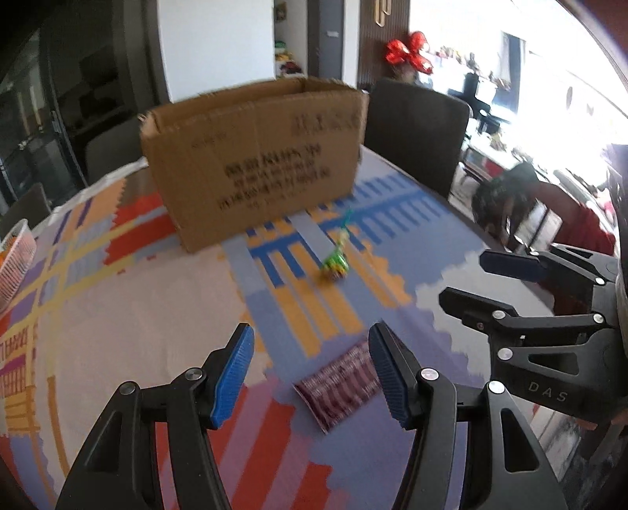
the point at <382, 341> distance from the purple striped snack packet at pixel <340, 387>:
8.9 cm
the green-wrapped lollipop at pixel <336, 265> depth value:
22.1 cm
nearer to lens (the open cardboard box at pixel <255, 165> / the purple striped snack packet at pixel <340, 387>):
the purple striped snack packet
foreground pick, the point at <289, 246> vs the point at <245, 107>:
the point at <245, 107>
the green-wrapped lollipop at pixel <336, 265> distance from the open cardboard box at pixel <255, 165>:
12.5 cm
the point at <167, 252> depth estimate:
26.1 cm
